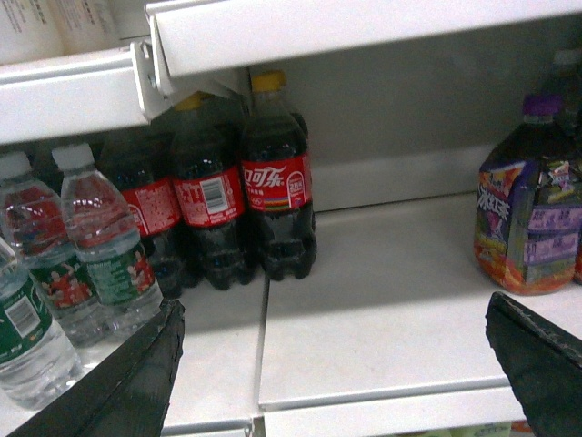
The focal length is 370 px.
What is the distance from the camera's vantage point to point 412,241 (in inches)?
19.79

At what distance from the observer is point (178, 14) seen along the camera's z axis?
0.176m

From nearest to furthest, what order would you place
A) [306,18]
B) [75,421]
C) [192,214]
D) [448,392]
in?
1. [75,421]
2. [306,18]
3. [448,392]
4. [192,214]

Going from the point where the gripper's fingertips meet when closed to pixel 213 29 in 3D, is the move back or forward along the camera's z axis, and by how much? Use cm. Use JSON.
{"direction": "forward", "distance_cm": 7.8}

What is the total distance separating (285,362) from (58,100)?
0.275 metres

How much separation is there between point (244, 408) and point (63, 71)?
288 mm

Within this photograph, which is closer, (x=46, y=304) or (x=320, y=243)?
(x=46, y=304)

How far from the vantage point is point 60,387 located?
34.9 centimetres

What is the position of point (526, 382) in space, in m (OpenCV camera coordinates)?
(0.053, 0.036, 0.085)

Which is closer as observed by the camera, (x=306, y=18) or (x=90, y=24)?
(x=306, y=18)

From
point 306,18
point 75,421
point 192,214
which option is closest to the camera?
point 75,421

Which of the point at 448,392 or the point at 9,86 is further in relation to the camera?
the point at 448,392

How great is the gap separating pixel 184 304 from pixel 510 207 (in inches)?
15.19

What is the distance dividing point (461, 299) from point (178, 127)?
36.3 centimetres

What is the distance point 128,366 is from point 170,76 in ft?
0.533

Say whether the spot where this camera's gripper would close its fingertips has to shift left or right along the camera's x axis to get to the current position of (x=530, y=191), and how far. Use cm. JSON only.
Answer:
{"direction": "right", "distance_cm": 20.8}

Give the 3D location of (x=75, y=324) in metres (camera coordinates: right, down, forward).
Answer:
(-0.242, 0.105, 0.393)

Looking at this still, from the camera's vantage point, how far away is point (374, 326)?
37.5 cm

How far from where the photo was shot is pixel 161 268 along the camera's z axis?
443 millimetres

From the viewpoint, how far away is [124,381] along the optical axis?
7.1cm

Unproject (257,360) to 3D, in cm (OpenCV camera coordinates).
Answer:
(-4.2, 13.5, 36.9)

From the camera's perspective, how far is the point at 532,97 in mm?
338

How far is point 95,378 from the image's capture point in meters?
0.071

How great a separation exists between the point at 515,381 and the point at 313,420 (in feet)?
0.798

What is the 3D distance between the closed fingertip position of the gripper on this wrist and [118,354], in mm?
53

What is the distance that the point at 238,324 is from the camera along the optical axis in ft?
1.374

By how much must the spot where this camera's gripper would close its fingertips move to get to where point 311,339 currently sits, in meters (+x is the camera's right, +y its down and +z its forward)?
(0.004, 0.090, 0.269)
